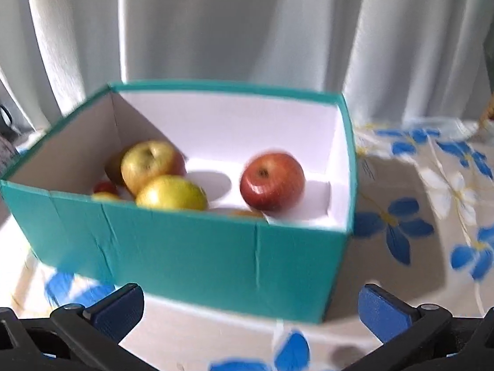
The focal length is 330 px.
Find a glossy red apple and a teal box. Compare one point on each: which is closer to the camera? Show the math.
Glossy red apple: at (273, 178), depth ≈ 31.4 cm
Teal box: at (278, 268), depth ≈ 20.9 cm
Depths: 20.9 < 31.4
Answer: teal box
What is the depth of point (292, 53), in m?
0.452
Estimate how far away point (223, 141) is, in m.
0.393
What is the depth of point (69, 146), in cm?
32.2
